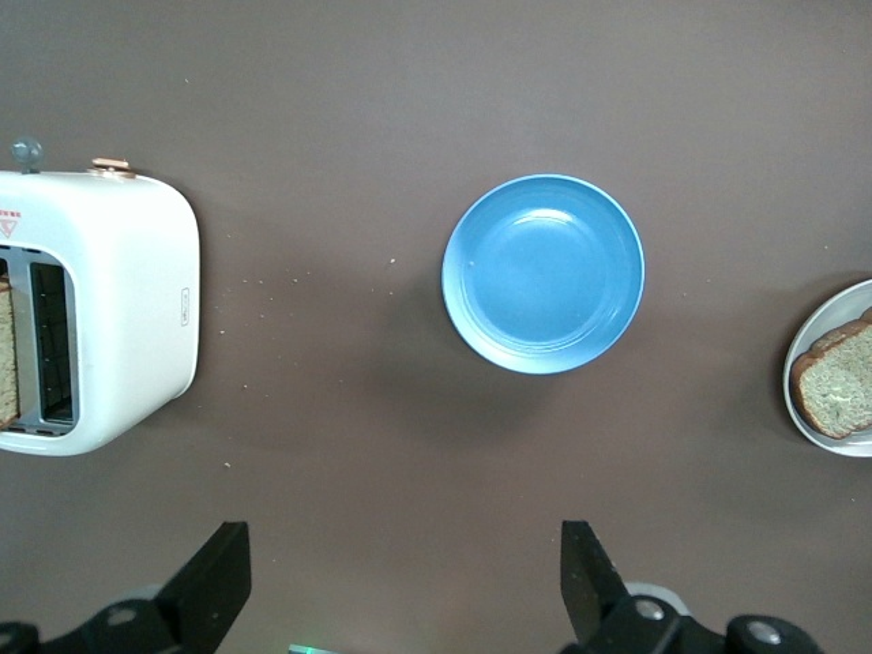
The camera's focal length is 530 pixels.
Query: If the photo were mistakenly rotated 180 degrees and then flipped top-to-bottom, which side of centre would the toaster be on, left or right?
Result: right
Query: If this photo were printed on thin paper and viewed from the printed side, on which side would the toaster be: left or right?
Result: left
